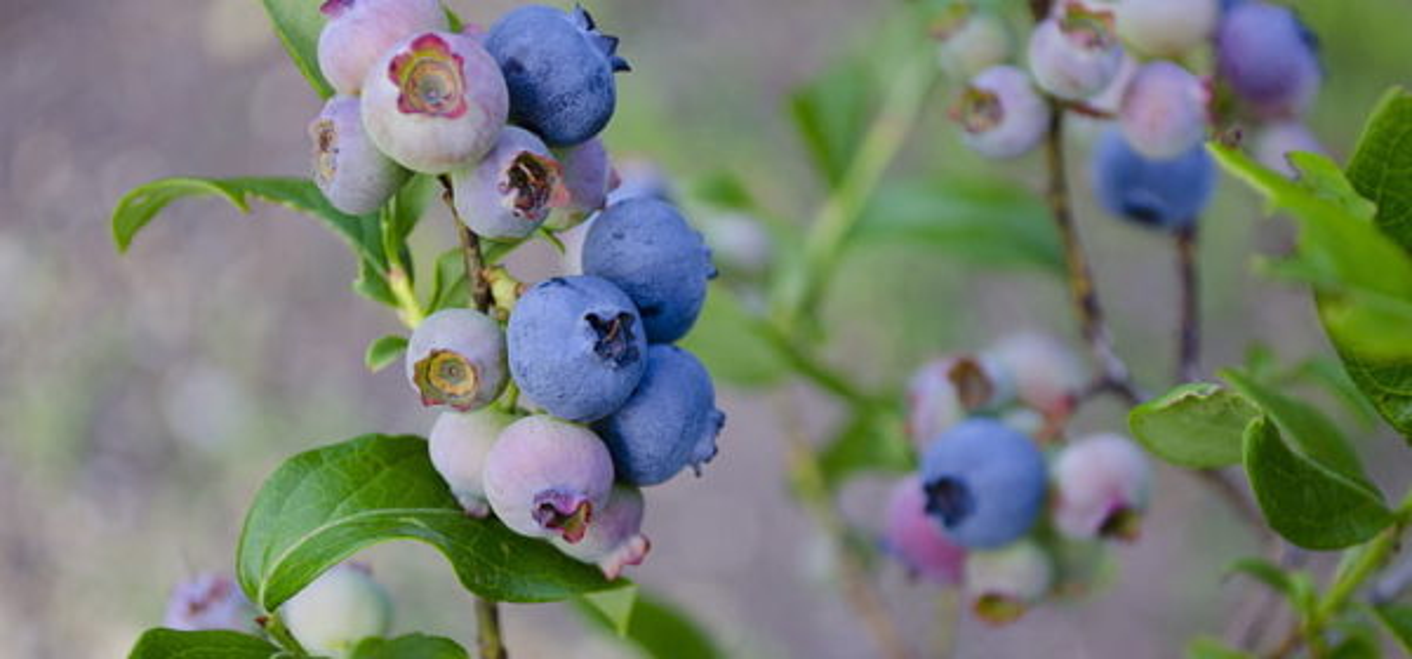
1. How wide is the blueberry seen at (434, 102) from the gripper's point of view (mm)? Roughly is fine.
14
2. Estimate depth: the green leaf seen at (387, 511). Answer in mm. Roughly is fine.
229
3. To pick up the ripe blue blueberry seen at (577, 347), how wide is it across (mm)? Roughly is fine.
14
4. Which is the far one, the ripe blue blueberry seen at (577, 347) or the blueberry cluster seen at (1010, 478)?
blueberry cluster
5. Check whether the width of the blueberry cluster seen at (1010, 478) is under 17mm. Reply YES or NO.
NO
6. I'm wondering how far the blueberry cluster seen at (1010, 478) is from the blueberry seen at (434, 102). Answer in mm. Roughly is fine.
110
